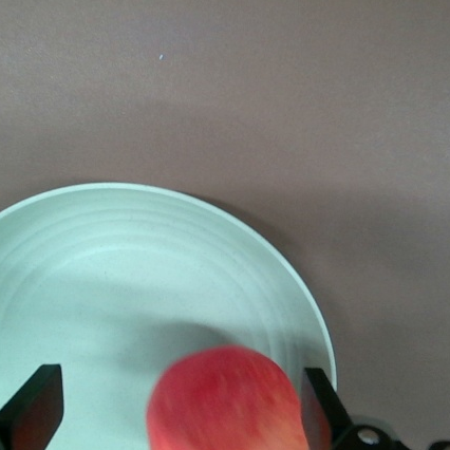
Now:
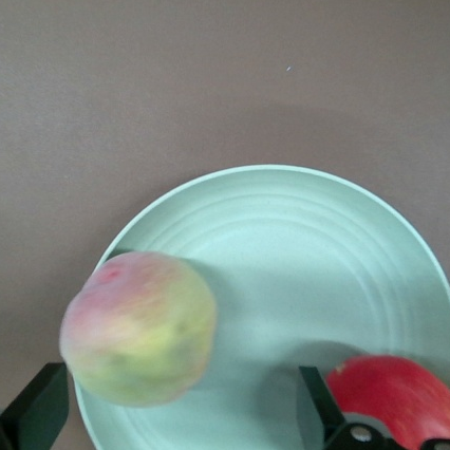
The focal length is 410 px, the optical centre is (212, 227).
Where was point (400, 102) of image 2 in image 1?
[296, 98]
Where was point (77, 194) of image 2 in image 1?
out of view
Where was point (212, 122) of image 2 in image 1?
[72, 120]
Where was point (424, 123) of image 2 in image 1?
[323, 123]
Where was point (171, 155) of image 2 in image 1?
[27, 159]
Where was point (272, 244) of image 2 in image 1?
[139, 262]
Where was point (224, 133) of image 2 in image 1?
[86, 133]
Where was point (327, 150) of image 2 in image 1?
[207, 154]
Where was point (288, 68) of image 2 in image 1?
[160, 54]
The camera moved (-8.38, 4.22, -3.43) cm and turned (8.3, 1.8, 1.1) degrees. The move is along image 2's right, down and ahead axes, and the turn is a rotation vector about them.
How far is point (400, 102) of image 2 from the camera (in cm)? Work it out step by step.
Match in image 1: (296, 98)
Lens distortion: small
Corrected for the turn = (296, 98) rotated by (-8.3, -1.8, -1.1) degrees = (278, 160)
Disparity in x = 278 - 400 = -122 px
Pixels from centre = 278 - 212 = 66 px
Depth = (focal length * move right - pixels from centre * move ahead) / disparity = (410 * (-8.38) - 66 * (-3.43)) / (-122) = (-3435.8 - (-226.38)) / (-122) = -3209.42 / (-122) = 26.3 cm
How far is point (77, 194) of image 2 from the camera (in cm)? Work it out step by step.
Match in image 1: out of view, so can't triangulate
Estimated depth ≈ 25.9 cm
